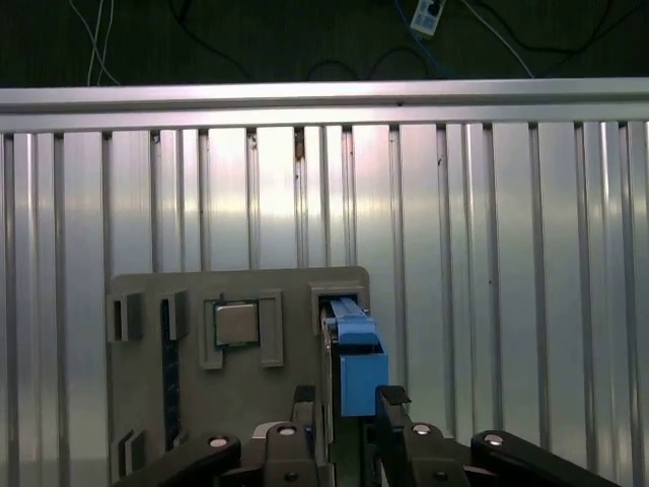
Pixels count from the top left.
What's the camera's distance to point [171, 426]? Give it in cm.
30.6 centimeters
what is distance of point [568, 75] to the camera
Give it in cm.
121.6 centimeters
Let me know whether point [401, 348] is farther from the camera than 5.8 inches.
yes
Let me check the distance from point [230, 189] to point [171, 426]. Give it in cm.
19.2 centimeters
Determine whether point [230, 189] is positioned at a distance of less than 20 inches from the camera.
yes
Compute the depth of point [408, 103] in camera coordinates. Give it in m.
0.344 meters
